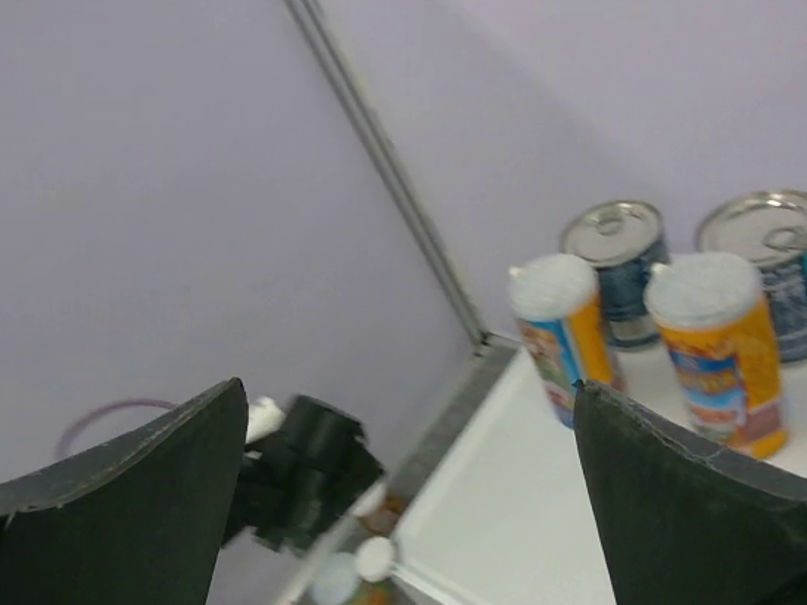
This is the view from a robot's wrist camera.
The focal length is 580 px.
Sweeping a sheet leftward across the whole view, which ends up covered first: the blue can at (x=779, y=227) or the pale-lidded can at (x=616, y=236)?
the blue can
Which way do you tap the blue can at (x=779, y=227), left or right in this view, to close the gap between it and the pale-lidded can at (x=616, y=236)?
left
